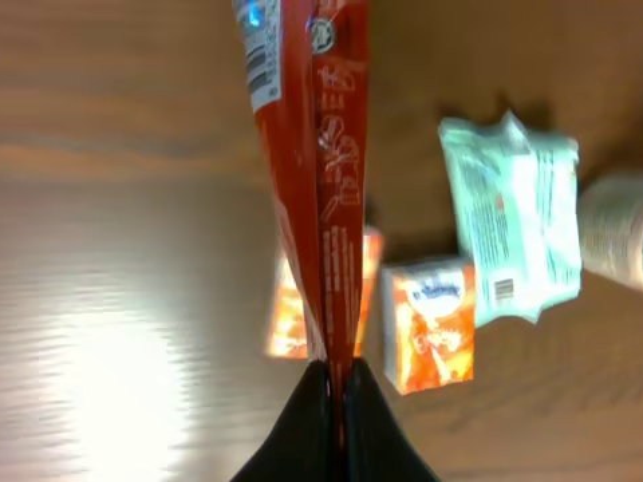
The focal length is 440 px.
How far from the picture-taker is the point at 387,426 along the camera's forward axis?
65 millimetres

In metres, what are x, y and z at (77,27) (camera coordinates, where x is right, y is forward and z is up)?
(-0.115, 0.207, 0.101)

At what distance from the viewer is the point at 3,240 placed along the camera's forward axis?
0.222 metres

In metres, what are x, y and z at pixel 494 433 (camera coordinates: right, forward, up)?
(0.129, 0.318, -0.143)

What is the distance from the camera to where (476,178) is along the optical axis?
243 millimetres

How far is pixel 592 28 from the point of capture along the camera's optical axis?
0.263 m

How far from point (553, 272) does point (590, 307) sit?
0.245ft

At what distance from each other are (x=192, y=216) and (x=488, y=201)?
16.7 cm

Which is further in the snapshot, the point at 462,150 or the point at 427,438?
the point at 427,438

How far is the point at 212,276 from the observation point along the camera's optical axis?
0.248m

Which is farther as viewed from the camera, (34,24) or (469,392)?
(469,392)

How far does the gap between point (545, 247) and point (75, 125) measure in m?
0.269

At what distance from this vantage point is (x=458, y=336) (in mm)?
253

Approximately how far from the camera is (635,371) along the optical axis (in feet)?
1.101

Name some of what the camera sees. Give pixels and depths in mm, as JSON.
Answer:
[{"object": "flat red packet", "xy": [319, 161], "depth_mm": 89}, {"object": "white-green packet", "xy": [513, 233], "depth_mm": 254}]

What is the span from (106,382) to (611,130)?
35.2cm

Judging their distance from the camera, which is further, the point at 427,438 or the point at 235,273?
the point at 427,438

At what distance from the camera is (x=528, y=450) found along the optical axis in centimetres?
32.9
